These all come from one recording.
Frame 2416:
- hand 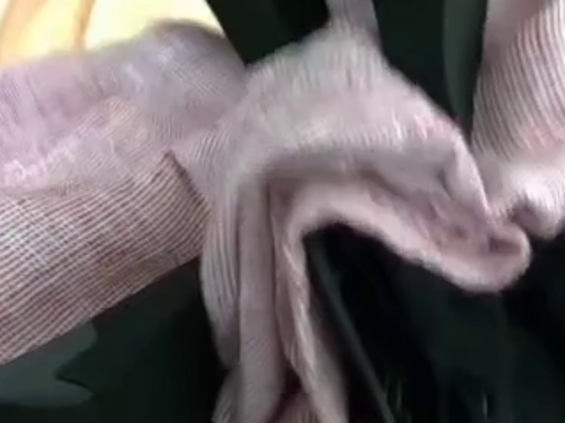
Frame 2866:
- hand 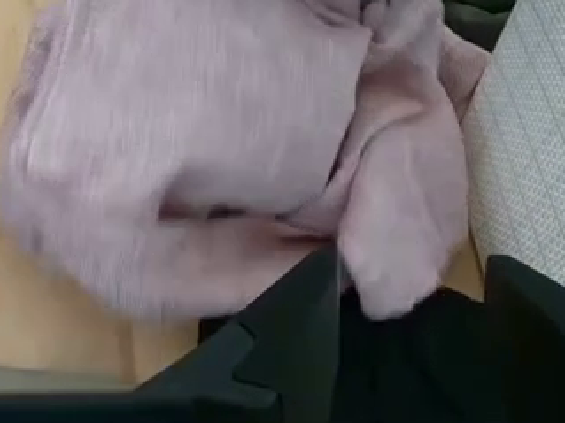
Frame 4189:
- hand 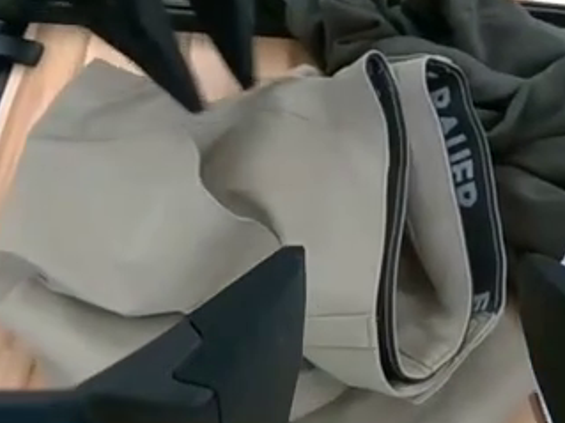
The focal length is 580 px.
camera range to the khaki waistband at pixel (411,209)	31.1 cm
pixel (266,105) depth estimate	34.0 cm
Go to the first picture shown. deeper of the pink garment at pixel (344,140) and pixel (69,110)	pixel (69,110)
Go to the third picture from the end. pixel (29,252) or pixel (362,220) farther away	pixel (29,252)
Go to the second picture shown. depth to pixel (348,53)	27.0 cm
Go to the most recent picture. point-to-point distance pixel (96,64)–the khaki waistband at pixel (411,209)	22.9 cm
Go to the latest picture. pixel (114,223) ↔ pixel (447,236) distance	17.8 cm
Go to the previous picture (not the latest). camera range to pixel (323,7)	27.0 cm
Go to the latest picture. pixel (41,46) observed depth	51.4 cm
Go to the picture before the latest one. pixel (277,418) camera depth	6.0 cm
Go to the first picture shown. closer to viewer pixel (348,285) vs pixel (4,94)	pixel (348,285)
